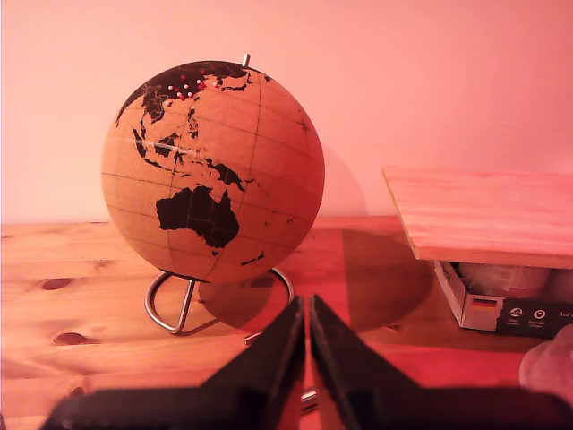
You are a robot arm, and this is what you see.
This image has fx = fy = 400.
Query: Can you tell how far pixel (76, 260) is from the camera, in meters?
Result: about 0.660 meters
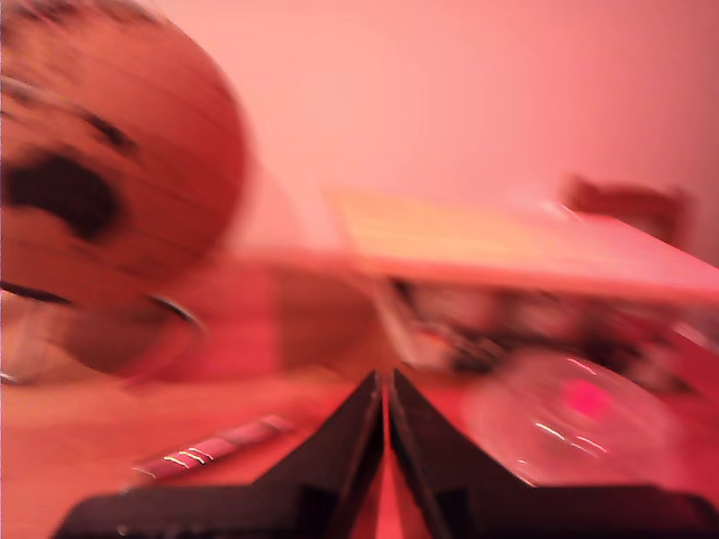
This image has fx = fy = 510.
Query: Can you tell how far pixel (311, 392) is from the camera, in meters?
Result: about 0.489 meters
